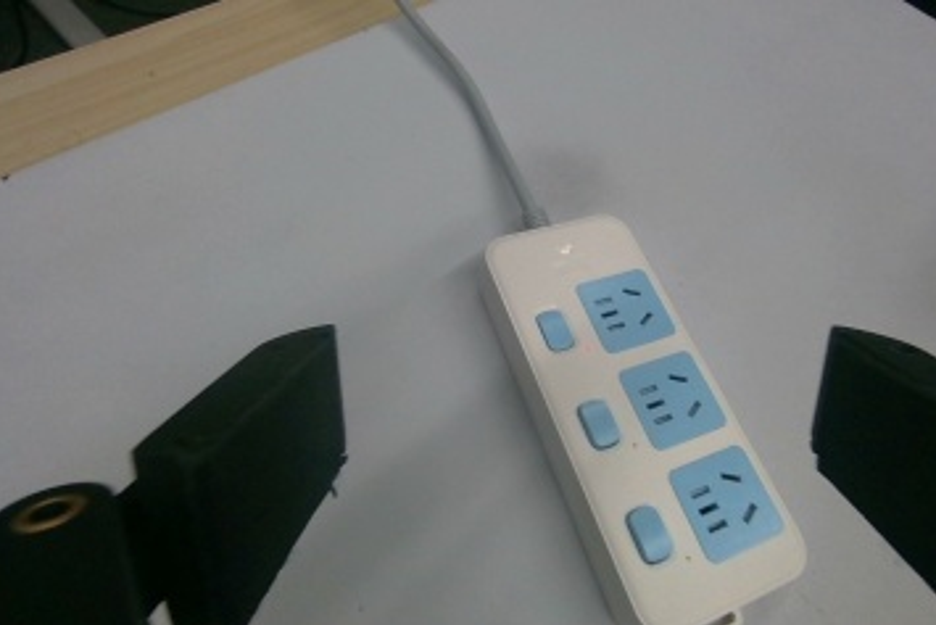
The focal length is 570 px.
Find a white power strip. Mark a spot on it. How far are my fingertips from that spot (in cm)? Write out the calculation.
Where the fingertips would meet: at (576, 354), depth ≈ 11.4 cm
White power strip: at (692, 541), depth ≈ 19.9 cm
Forward = object depth - fingertip depth = 19.9 - 11.4 = 8.5 cm
Right of the fingertips ≈ 4.8 cm
Down from the fingertips ≈ 7.1 cm
Straight-line distance = sqrt(forward^2 + right^2 + down^2) = sqrt(8.5^2 + 4.8^2 + 7.1^2) = 12.1 cm
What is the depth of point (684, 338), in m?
0.240
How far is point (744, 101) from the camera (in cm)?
37.1
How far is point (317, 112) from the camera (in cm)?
30.7
